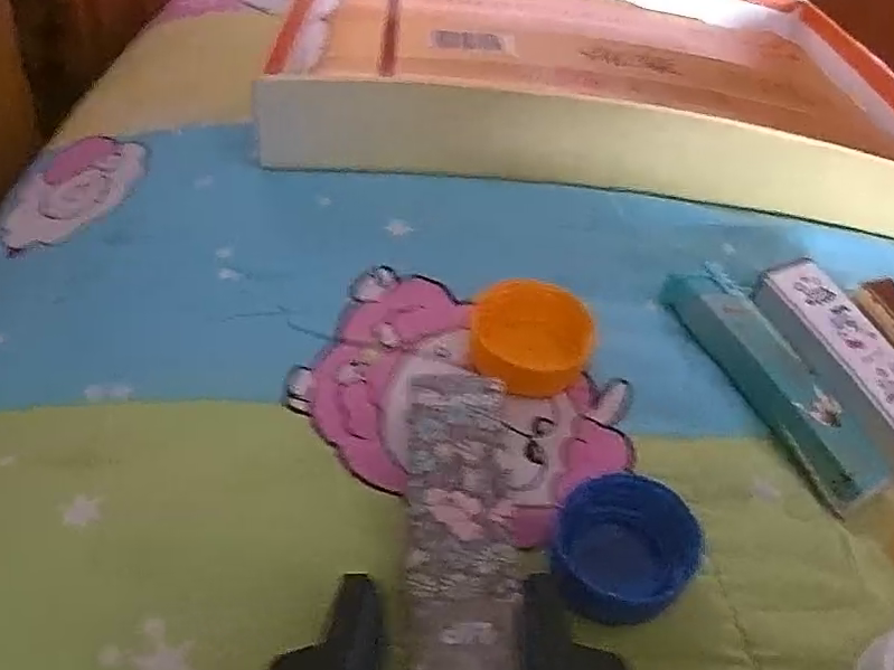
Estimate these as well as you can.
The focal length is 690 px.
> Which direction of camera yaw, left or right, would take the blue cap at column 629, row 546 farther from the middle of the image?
Left.
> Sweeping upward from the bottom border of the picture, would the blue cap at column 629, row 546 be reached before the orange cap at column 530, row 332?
Yes.
